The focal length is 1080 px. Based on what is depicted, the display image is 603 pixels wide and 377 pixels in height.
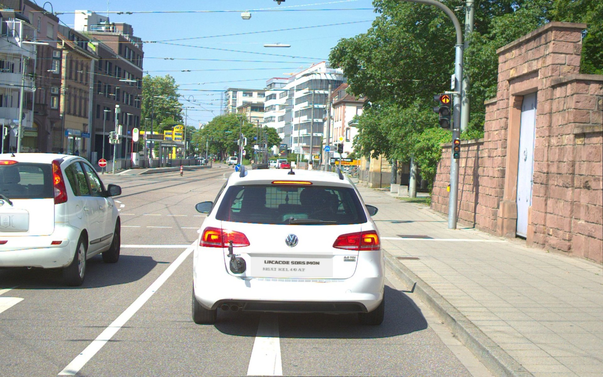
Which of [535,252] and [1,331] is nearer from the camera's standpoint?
[1,331]

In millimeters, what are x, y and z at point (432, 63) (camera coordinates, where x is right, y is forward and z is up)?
(4509, 36329, 4059)

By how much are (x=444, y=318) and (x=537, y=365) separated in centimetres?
306

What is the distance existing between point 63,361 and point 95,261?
4.74 metres

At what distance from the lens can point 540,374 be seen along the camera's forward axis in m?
7.38

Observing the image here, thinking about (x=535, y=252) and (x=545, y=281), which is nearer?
(x=545, y=281)

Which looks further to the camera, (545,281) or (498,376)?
(545,281)

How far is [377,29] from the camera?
35935 mm

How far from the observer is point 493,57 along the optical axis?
31419 mm

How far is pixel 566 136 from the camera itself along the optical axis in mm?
17883

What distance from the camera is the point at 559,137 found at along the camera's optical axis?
1837cm

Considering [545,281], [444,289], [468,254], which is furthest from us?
[468,254]

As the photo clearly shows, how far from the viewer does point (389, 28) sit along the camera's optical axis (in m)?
35.5

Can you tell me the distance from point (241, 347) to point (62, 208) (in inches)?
161

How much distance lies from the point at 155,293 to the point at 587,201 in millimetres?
7537

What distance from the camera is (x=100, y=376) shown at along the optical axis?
7639 mm

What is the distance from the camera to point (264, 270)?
8720 mm

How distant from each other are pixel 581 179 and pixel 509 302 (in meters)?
6.22

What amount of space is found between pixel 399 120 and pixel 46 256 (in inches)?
1562

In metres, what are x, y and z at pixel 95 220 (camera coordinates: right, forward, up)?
(-2.45, 12.91, -0.43)

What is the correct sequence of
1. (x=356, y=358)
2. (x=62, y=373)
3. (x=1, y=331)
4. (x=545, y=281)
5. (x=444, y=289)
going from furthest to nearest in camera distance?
(x=545, y=281) → (x=444, y=289) → (x=1, y=331) → (x=356, y=358) → (x=62, y=373)

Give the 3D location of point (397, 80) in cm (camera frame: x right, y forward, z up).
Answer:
(366, 4016, 385)

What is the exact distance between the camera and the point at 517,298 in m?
11.4
